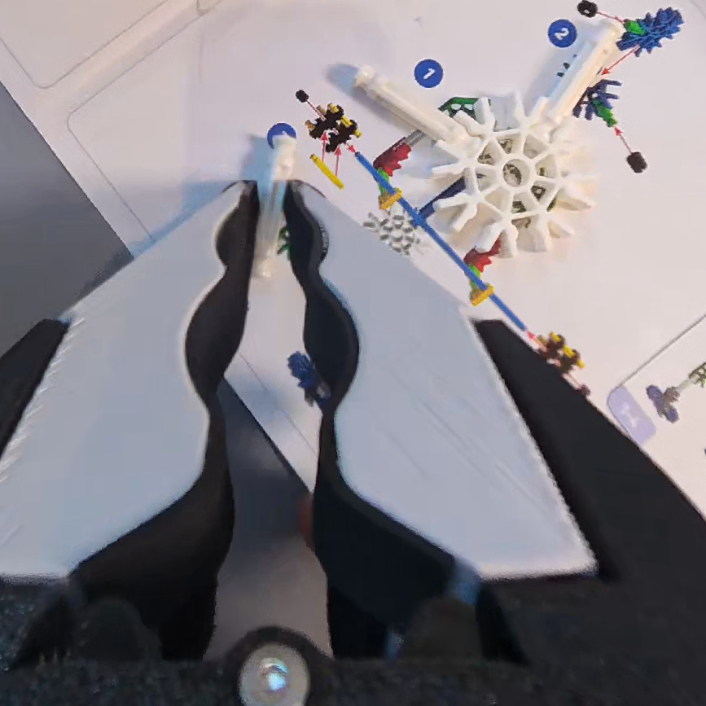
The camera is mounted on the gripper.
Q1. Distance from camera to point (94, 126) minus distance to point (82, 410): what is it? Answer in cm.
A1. 6.4

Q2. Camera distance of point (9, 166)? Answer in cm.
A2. 14.1

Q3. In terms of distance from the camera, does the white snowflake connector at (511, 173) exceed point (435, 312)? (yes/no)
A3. yes

